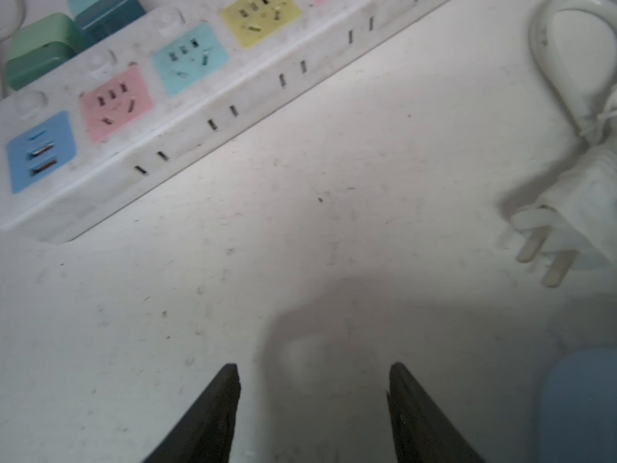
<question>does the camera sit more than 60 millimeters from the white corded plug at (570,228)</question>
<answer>yes</answer>
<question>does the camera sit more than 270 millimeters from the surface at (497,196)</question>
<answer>no</answer>
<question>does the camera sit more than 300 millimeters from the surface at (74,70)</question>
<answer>no</answer>
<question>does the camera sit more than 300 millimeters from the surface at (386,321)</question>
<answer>no</answer>
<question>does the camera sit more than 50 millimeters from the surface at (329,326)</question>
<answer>yes</answer>
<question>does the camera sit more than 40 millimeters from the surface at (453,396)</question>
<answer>yes</answer>
